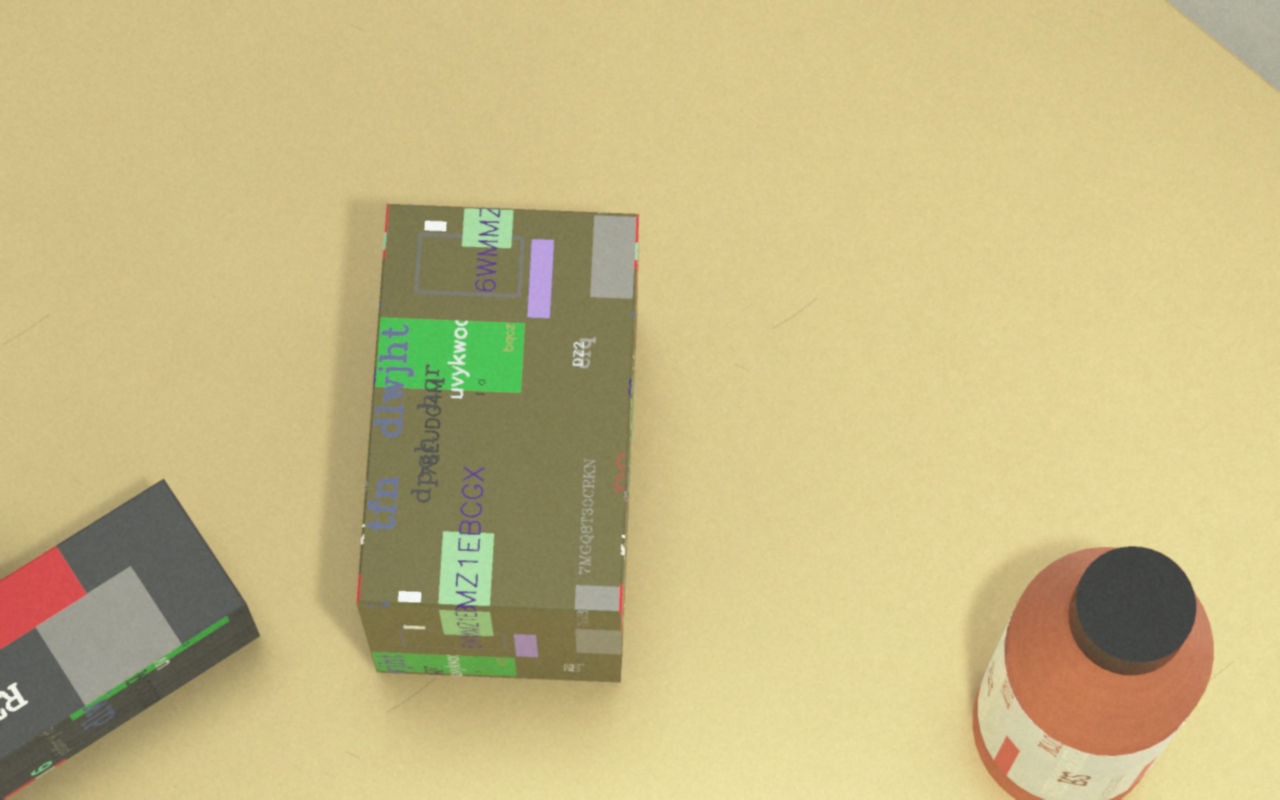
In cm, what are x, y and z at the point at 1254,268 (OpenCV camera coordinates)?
(18.7, -4.0, 90.8)

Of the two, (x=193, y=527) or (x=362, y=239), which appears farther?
(x=362, y=239)

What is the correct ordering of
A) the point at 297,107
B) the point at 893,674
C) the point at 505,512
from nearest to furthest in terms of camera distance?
the point at 505,512
the point at 893,674
the point at 297,107

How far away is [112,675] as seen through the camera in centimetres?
82.5

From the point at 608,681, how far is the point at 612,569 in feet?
0.239

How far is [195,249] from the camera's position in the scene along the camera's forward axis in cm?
90.7

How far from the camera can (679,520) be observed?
0.879m

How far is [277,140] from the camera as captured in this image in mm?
920

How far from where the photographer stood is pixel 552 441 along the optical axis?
2.656ft

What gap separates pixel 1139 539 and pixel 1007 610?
4.5cm

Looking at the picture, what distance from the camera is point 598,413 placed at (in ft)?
2.665

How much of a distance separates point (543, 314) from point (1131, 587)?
0.183 metres

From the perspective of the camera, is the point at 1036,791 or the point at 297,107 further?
the point at 297,107

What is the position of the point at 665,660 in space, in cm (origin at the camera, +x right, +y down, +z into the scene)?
(0.7, 7.5, 86.5)

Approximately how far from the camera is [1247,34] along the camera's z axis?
41.23 inches

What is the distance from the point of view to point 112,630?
82.9 cm

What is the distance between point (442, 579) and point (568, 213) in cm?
11.1
